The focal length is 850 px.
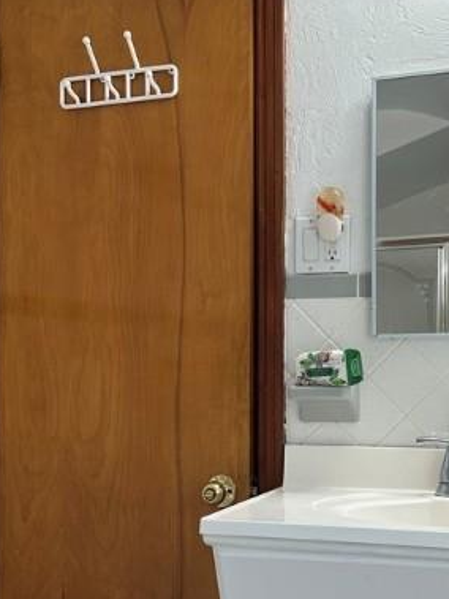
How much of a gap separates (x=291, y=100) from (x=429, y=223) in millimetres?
405

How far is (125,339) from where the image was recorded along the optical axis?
1.91 metres

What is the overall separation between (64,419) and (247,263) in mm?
554

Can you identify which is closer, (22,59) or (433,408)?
(433,408)

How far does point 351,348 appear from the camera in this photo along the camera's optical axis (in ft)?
5.72

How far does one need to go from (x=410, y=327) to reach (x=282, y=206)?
14.9 inches

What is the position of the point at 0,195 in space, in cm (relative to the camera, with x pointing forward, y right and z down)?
(206, -52, -24)

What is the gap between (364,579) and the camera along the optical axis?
1.23 m

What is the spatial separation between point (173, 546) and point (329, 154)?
2.97 feet

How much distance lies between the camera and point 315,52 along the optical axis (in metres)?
1.86

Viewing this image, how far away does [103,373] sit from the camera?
192 centimetres

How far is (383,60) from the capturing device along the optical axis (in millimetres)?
1810

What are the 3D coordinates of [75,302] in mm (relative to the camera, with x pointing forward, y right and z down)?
(1961, -336, 10)

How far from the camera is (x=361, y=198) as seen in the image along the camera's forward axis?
179 centimetres

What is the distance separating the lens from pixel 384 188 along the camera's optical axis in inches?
69.7

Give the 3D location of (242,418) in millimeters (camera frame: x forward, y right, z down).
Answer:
(1790, 39, 252)

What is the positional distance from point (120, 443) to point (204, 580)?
0.35 m

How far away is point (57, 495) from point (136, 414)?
272 millimetres

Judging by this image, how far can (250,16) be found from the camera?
189cm
